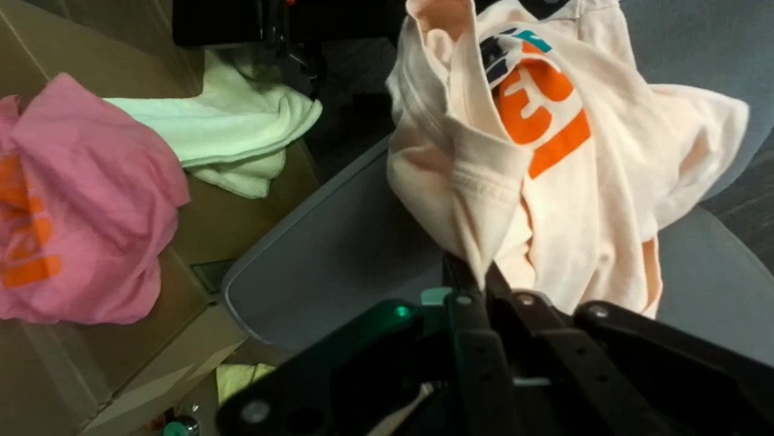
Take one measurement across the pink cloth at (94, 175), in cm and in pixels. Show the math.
Real span ≈ 21.7 cm
Endpoints: (94, 95), (94, 323)
Span in the image = 323 − 95 = 228 px
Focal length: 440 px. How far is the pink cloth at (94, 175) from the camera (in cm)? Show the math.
Distance from the camera = focal length × real span ÷ span in the image = 440 × 21.7 ÷ 228 = 41.9 cm
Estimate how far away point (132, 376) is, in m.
0.451
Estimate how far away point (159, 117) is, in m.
0.531
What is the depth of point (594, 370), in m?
0.090
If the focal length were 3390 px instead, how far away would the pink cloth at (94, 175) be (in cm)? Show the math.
Distance from the camera = focal length × real span ÷ span in the image = 3390 × 21.7 ÷ 228 = 322.6 cm
